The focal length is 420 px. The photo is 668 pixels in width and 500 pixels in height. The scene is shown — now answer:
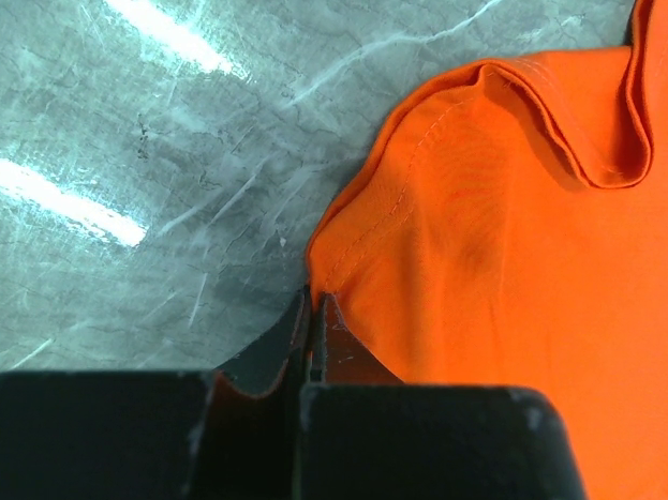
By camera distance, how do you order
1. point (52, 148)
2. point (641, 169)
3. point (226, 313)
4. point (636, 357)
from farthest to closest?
point (636, 357) > point (641, 169) > point (226, 313) > point (52, 148)

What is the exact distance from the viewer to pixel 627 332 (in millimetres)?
207

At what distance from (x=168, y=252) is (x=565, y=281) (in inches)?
6.47

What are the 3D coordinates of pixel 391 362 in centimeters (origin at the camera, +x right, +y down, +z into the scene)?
(2.3, 4.5, 16.6)

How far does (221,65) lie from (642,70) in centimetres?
15.6

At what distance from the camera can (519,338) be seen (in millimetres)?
185

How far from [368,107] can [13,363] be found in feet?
0.459

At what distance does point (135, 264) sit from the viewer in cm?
13.2

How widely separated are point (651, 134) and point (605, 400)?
136mm

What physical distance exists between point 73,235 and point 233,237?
0.047 m

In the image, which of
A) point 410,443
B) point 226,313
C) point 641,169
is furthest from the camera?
point 641,169

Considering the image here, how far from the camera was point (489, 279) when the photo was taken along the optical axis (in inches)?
6.68

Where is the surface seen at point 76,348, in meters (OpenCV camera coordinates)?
(-0.083, 0.032, 0.135)

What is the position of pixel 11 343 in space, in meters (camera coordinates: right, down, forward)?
(-0.100, 0.029, 0.128)

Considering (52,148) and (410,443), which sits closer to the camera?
(410,443)

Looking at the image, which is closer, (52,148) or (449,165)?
(52,148)

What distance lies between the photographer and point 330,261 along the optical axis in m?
0.148

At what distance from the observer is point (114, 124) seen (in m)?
0.119

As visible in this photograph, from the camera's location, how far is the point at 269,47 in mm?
125

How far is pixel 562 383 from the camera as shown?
202mm

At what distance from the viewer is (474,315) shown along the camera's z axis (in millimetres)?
172

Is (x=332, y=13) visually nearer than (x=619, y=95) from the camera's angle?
Yes

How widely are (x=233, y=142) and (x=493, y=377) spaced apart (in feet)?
0.482
